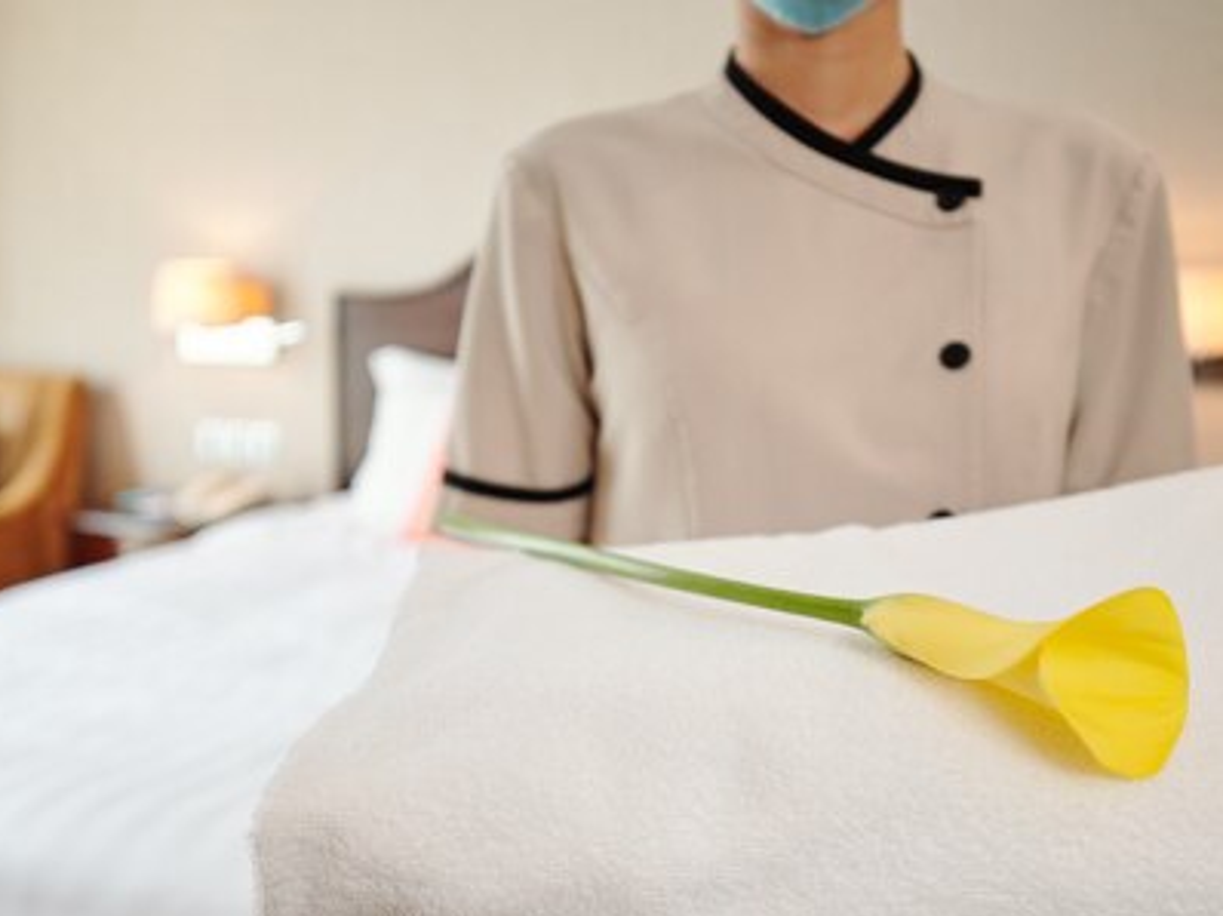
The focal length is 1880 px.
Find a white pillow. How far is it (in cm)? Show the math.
Pixel: (404, 441)
Opposite edges: (391, 533), (419, 351)
Span in pixels = √((419 − 391)² + (533 − 351)²) = 184 px
Actual span ≈ 34.6 cm
Depth = focal length × actual span / span in pixels = 1880 × 34.6 / 184 = 353.5 cm
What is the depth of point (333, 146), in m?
3.972
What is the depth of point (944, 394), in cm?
133.6
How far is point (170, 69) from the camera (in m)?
4.128
